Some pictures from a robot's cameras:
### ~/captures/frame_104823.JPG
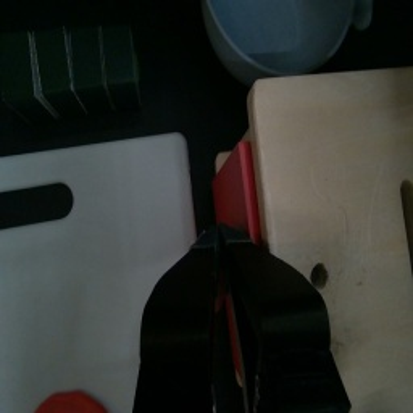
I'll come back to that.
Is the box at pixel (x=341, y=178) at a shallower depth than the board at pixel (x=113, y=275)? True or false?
True
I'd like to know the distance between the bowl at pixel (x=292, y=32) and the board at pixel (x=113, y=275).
231 mm
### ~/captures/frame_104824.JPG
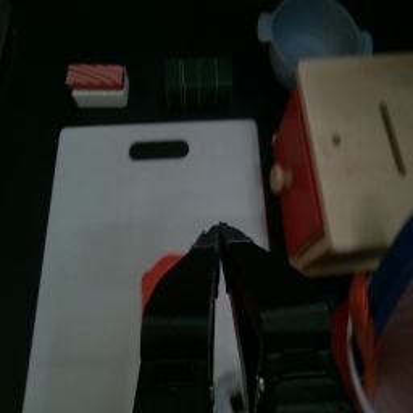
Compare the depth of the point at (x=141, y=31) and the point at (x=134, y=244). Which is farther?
The point at (x=141, y=31)
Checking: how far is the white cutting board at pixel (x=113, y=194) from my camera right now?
322 mm
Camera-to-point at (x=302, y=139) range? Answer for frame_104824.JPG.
246 mm
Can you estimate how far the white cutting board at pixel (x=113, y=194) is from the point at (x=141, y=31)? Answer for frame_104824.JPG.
212 mm
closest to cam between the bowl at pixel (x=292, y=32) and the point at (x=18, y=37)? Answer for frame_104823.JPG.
The point at (x=18, y=37)
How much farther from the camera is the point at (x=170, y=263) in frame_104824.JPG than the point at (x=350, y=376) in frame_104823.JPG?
172 mm
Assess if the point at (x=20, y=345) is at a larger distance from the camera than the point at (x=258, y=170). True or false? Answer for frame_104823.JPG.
True
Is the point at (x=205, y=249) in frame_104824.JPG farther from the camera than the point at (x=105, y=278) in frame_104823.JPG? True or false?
False
